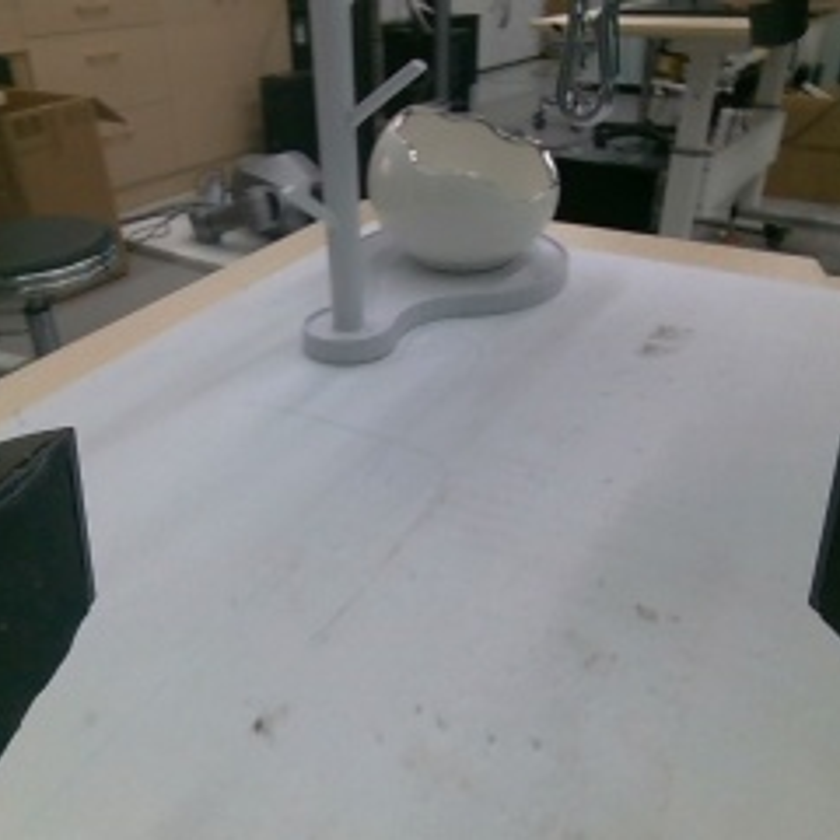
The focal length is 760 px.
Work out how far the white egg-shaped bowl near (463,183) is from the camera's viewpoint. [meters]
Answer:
0.485 m
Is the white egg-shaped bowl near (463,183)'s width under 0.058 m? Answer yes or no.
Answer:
no
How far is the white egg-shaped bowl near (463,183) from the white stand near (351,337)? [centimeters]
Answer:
12.8 cm
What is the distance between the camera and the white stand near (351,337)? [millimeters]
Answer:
455 mm
